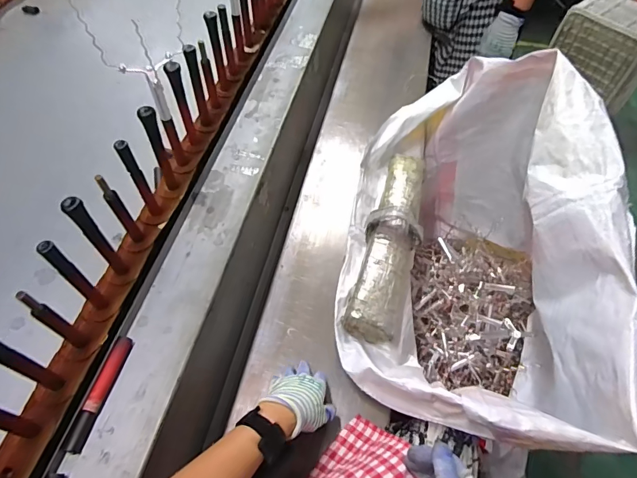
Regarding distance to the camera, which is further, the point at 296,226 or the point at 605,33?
the point at 605,33

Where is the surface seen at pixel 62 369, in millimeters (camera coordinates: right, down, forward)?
(-298, 152, 471)

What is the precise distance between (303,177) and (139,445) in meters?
0.618

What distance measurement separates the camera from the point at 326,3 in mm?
1013

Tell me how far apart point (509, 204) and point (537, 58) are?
0.416 m

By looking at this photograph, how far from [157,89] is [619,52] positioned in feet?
6.348

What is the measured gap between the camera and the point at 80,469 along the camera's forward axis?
1.441ft

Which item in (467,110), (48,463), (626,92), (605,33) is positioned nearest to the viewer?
(48,463)

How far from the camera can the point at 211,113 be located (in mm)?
726

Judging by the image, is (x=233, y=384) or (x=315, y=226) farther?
(x=315, y=226)

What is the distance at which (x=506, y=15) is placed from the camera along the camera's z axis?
1.092 m

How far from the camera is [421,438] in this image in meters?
0.565

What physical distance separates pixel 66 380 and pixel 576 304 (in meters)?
0.722

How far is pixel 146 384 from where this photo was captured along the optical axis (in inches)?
19.18

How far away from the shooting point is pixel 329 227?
83.7 centimetres

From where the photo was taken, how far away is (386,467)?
0.525 m

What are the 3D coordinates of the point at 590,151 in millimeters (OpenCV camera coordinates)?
(464, -150, 690)

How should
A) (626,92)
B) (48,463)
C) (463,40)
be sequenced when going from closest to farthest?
(48,463)
(463,40)
(626,92)

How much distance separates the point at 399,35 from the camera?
1318 mm

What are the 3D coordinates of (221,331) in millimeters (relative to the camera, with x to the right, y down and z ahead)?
(-146, 139, 606)

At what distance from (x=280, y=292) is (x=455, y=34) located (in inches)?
38.91

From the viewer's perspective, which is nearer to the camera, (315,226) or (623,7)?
(315,226)

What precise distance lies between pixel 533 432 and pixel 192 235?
54.3 centimetres
